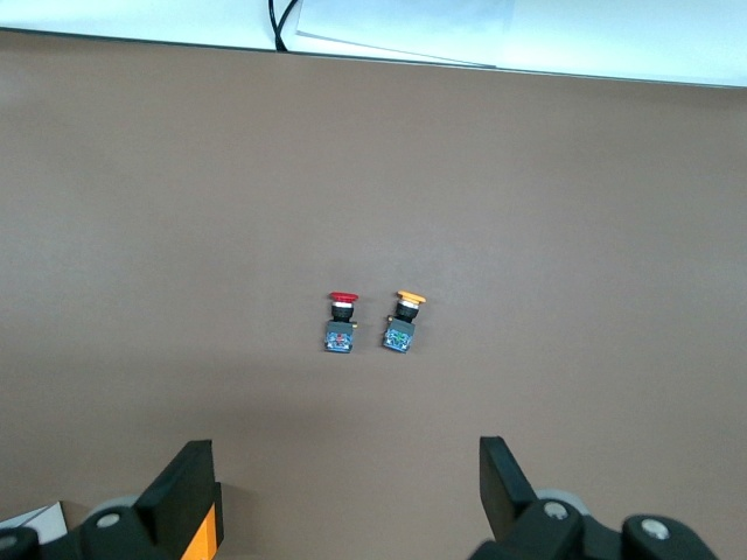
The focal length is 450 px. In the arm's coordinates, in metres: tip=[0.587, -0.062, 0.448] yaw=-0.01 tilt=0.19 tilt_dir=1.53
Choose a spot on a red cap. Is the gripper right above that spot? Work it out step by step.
Red cap: at (341, 296)
Spot straight below the gripper: (363, 351)
Gap right in the picture ≈ -0.028 m
Gap up in the picture ≈ 0.074 m
Picture right, in the arm's axes = (cos(yaw), sin(yaw)) = (cos(-0.01), sin(-0.01)) = (1.000, -0.010)
Picture up, in the arm's axes = (-sin(yaw), cos(yaw)) = (0.010, 1.000)
Move = gap right × picture right + gap up × picture up = -0.028 × (1.000, -0.010) + 0.074 × (0.010, 1.000) = (-0.027, 0.074) m
Goal = tip + move = (0.587, -0.062) + (-0.027, 0.074) = (0.560, 0.012) m
Length of the move = √((-0.027)² + 0.074²) = 0.079 m
Lined up (within 0.02 m)? 0.079 ≥ 0.02, so no
